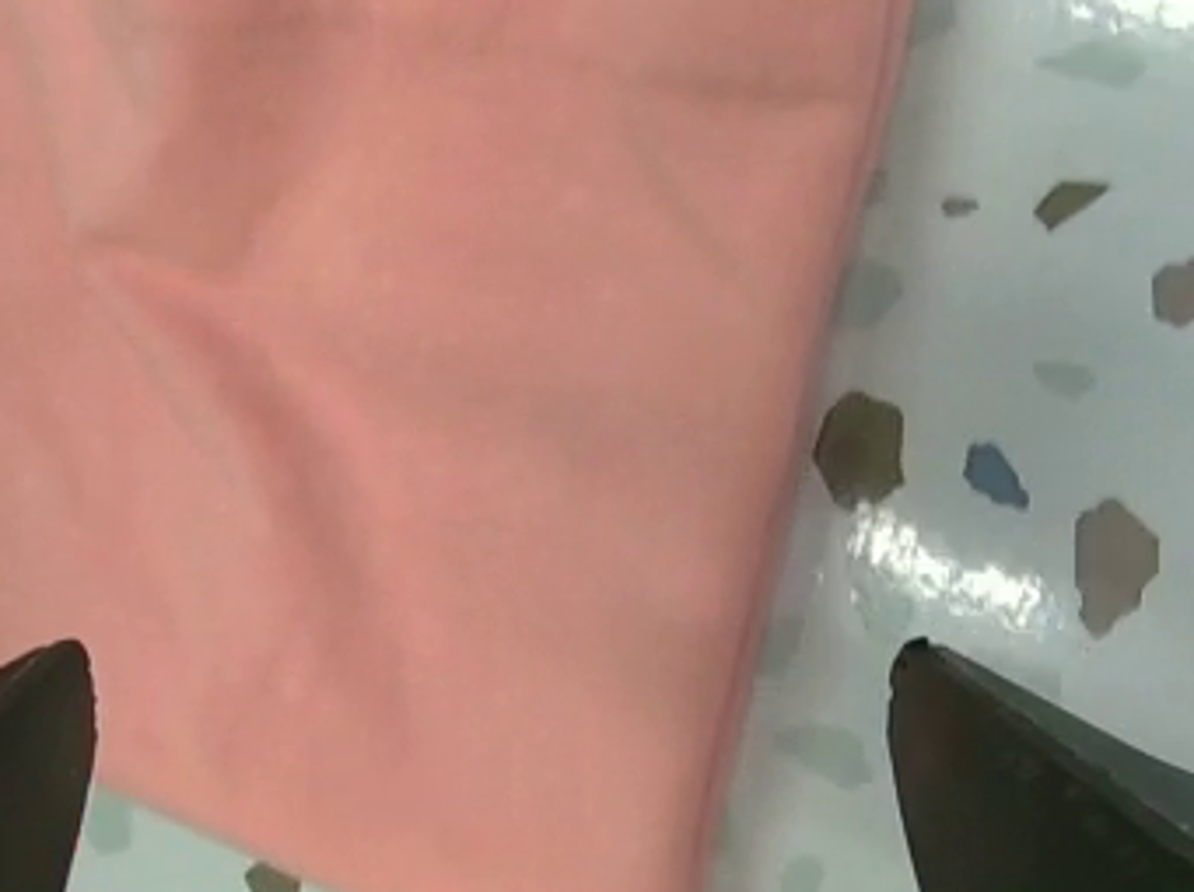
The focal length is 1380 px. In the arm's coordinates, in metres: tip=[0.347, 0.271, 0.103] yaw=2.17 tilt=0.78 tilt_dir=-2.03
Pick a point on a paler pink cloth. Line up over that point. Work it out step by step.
Paler pink cloth: at (306, 89)
Going straight down, the gripper lands at: (703, 531)
Error right in the image ≈ -0.072 m
Error up in the image ≈ 0.070 m
Image right, in the arm's axes = (cos(yaw), sin(yaw)) = (cos(2.17), sin(2.17)) = (-0.564, 0.826)
Image up, in the arm's axes = (-sin(yaw), cos(yaw)) = (-0.826, -0.564)
Move = error right × image right + error up × image up = -0.072 × (-0.564, 0.826) + 0.070 × (-0.826, -0.564) = (-0.017, -0.099) m
New position = tip + move = (0.347, 0.271) + (-0.017, -0.099) = (0.330, 0.172) m
Distance to move = √((-0.017)² + (-0.099)²) = 0.100 m
Already lined up (within 0.02 m)? 0.100 ≥ 0.02, so no
